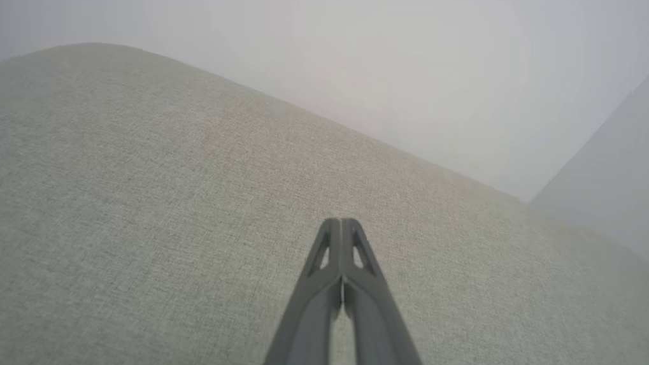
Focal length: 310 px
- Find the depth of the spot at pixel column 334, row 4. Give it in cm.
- Looks like 58.5 cm.
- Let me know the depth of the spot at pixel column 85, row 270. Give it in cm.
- It's roughly 18.1 cm from the lens.
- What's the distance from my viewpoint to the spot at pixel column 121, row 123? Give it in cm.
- Close to 29.3 cm.
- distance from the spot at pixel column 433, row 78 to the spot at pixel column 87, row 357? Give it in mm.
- It's about 658 mm.
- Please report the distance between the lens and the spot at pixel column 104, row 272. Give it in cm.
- Close to 18.3 cm.
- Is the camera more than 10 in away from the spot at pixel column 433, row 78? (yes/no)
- Yes
